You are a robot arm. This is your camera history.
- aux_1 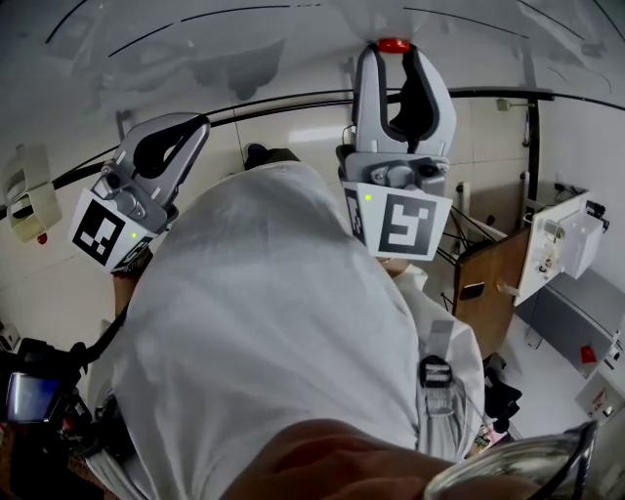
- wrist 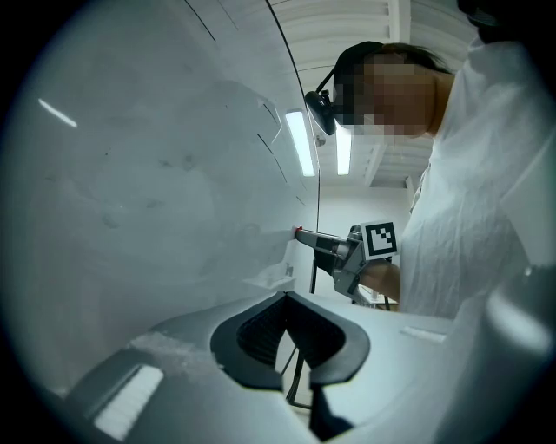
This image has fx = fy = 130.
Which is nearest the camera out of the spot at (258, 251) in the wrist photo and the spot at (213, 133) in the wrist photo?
spot at (213, 133) in the wrist photo
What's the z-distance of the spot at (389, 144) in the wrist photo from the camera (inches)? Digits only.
58.1
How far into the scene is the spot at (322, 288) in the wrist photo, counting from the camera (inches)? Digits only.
86.6
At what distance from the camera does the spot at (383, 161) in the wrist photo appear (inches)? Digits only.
72.6
